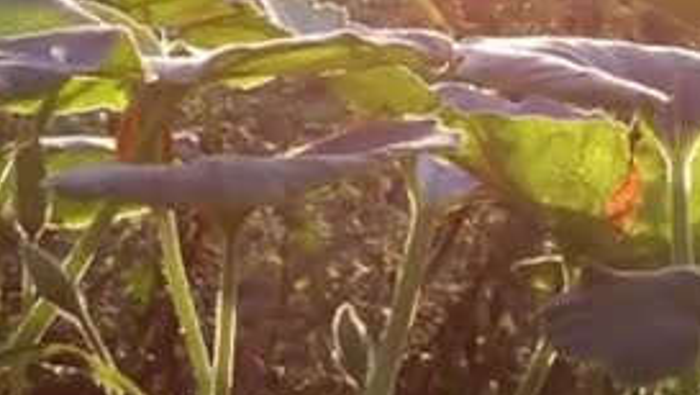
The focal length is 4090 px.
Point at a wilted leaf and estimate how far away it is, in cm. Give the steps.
Location: (257, 173)
Opposite edges: (62, 193), (452, 142)
Apparent span = √((452 - 62)² + (193 - 142)²) = 393 px
Real span ≈ 17.2 cm
Depth = focal length · real span / apparent span = 4090 · 17.2 / 393 = 179.0 cm
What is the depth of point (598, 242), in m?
2.080
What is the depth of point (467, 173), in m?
2.058
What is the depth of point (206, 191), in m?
1.771
